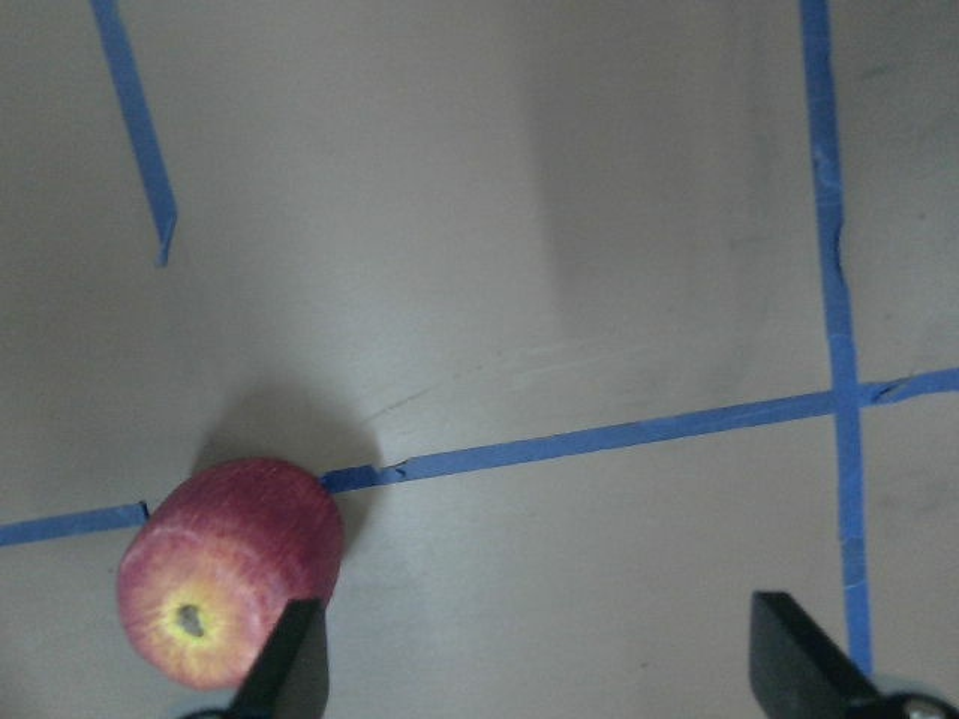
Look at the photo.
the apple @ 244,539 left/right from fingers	Left by 91 mm
